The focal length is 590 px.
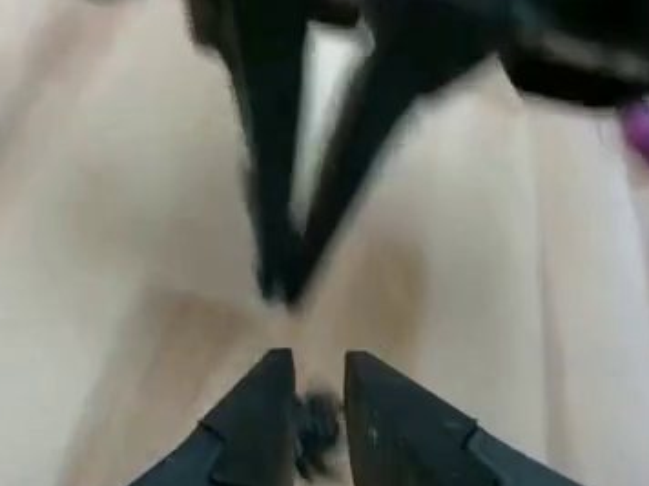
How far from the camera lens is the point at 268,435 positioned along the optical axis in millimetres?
70

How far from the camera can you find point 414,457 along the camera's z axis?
70 millimetres

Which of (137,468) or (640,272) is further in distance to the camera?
(640,272)

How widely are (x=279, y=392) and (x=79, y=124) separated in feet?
0.467

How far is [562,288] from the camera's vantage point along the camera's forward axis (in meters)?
0.219

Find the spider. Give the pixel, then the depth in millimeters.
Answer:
(316, 423), 160 millimeters

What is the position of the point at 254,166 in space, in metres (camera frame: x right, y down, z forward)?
(-0.017, -0.018, 0.139)

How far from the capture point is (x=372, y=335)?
0.596 feet

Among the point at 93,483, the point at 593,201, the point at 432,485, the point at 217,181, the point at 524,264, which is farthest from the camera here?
the point at 593,201

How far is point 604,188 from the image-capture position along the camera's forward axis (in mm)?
260

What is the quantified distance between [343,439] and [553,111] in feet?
0.625

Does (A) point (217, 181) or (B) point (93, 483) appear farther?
(A) point (217, 181)

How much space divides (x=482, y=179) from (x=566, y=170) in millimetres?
44

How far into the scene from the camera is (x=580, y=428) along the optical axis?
188 millimetres

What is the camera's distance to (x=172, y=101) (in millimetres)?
208

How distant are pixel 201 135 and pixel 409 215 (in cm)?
7.8

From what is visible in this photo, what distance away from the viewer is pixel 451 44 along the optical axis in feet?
0.434

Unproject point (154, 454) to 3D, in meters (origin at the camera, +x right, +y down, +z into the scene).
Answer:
(-0.042, 0.053, 0.141)
